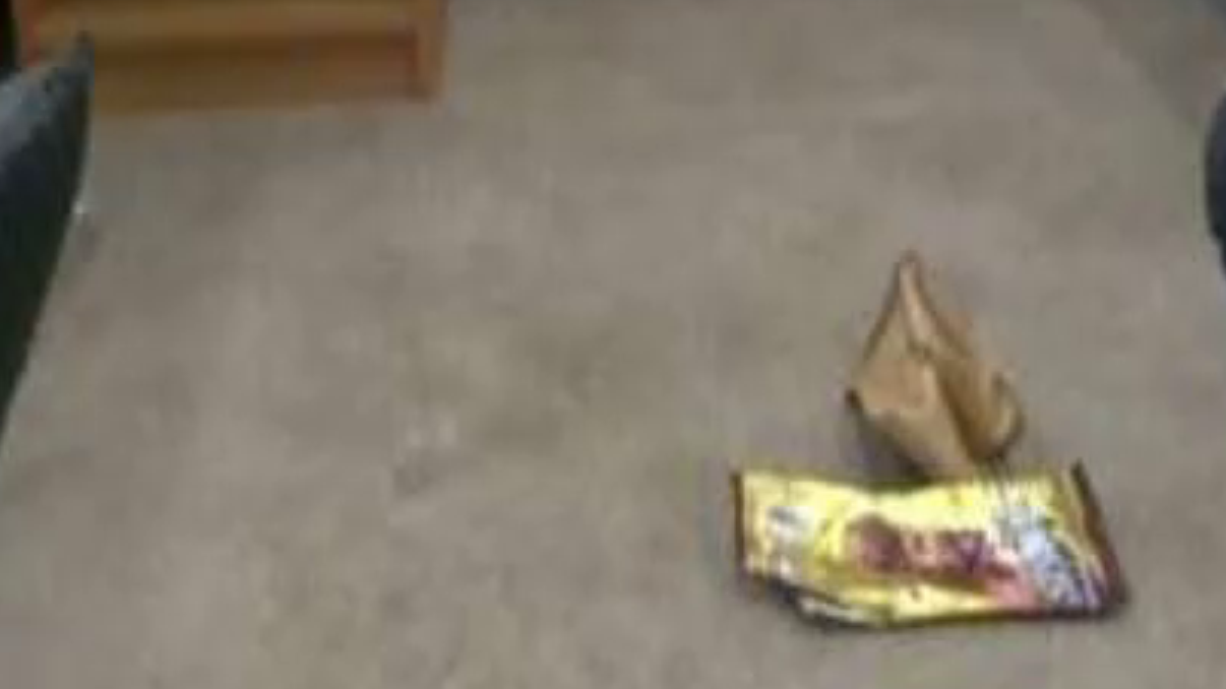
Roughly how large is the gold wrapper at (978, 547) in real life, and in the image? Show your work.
Actual size ≈ 20.5 cm
Edge pixels: (739, 551), (1108, 545)
Size in the image = √((1108 - 739)² + (551 - 545)²) = 369 px
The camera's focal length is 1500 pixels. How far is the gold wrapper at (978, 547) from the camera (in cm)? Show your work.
Distance from the camera = focal length · actual size / size in the image = 1500 · 20.5 / 369 = 83.3 cm
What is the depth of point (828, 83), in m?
1.452
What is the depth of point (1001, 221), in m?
1.198
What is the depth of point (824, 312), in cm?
110.2
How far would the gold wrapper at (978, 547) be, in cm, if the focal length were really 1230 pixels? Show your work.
Distance from the camera = focal length · actual size / size in the image = 1230 · 20.5 / 369 = 68.3 cm
